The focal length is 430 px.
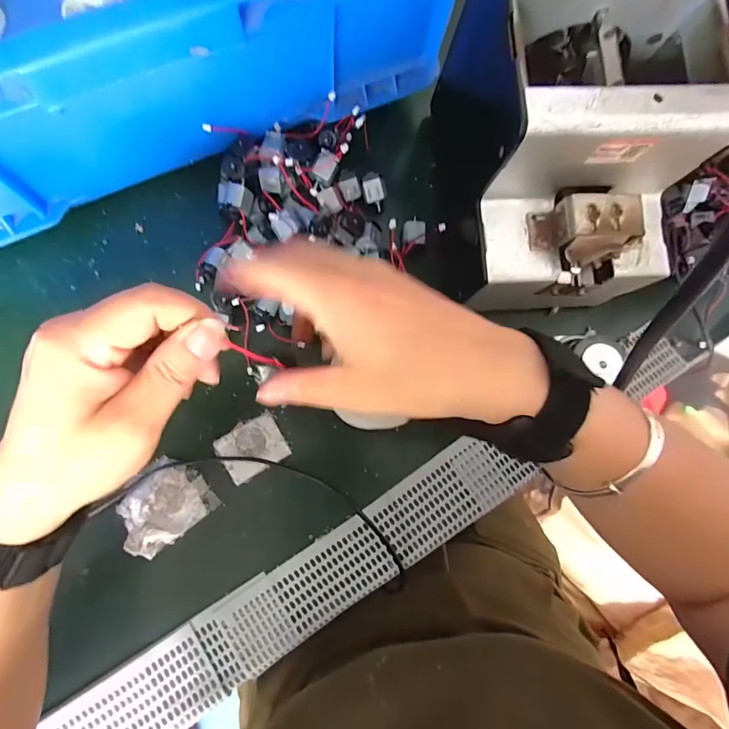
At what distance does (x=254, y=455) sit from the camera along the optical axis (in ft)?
1.02

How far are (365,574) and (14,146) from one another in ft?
1.15

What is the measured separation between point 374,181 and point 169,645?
0.36 metres

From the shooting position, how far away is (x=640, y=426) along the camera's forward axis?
203mm

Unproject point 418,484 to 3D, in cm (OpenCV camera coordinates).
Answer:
(4.0, 8.9, 32.3)

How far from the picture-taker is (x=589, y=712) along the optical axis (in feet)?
0.63

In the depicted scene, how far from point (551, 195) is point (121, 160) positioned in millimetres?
288

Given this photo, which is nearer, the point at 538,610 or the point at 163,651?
the point at 163,651

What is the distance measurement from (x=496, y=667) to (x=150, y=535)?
22.9 centimetres

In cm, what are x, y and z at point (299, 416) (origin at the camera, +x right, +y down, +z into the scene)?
(-6.4, 5.0, 41.4)

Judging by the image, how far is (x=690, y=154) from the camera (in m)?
0.25

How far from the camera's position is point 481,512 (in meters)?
0.32

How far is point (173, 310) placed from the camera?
0.544ft

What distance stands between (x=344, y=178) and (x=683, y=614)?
352 mm

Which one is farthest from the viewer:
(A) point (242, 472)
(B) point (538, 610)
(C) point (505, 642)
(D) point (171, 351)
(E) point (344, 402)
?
(B) point (538, 610)

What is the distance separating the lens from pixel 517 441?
194mm

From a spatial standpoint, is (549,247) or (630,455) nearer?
(630,455)

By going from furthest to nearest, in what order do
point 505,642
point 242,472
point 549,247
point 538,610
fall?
point 538,610
point 242,472
point 549,247
point 505,642

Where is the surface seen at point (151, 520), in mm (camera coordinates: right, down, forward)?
(-151, 109, 295)

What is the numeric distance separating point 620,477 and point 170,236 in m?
0.33

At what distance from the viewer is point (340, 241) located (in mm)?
324

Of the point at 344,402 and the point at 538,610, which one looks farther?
the point at 538,610

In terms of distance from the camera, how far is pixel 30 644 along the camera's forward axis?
0.662ft
